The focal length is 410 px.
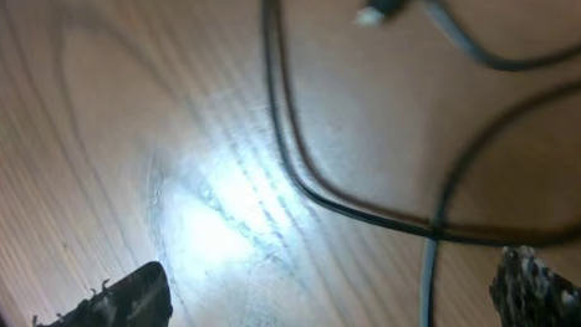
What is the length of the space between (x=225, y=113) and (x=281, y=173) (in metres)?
0.043

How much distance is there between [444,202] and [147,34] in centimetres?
17.9

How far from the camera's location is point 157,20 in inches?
8.78

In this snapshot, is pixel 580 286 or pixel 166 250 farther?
pixel 166 250

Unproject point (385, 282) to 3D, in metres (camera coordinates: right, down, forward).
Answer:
(0.046, 0.057, 0.193)

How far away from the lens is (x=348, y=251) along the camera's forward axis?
7.78 inches

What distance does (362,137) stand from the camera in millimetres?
190

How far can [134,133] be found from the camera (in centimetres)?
23.5

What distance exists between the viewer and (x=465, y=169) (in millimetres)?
175

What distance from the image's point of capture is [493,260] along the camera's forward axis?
17.5 centimetres

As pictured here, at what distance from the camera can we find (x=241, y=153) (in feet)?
0.698

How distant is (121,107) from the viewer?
0.237 metres

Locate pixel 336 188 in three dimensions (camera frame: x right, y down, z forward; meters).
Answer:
(0.023, 0.012, 0.197)

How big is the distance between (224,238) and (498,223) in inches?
5.37

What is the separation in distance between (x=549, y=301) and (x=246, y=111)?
16.3 cm

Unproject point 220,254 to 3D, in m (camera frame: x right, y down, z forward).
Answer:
(-0.037, 0.049, 0.223)

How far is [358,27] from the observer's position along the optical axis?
0.186 meters

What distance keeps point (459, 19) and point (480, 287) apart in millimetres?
121

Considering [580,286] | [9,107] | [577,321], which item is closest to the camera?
[577,321]

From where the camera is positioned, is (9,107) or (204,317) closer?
(204,317)

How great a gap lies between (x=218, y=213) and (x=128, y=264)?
69 millimetres

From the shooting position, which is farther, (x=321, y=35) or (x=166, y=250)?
(x=166, y=250)

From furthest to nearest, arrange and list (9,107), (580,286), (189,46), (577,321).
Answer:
1. (9,107)
2. (189,46)
3. (580,286)
4. (577,321)
